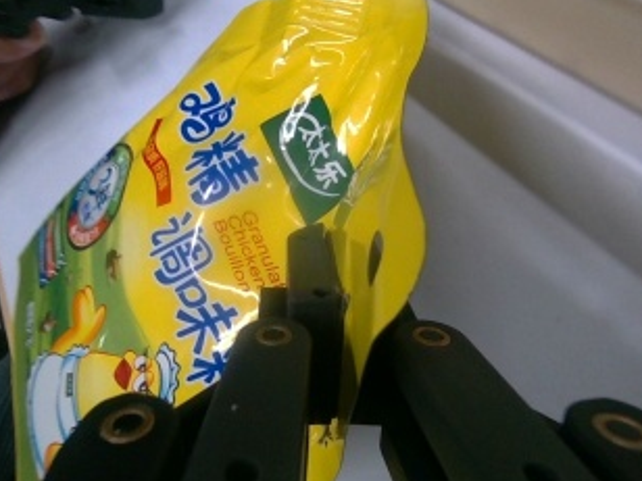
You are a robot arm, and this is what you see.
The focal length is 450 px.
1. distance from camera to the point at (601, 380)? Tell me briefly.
Around 113 millimetres.
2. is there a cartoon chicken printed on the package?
Yes, there is.
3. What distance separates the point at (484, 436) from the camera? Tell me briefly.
54 millimetres from the camera.
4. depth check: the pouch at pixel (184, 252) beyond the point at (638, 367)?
Yep
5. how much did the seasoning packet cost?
Can't tell from the photo, no price is visible on it.
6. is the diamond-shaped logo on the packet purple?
No, the diamond-shaped logo is green with white writing.
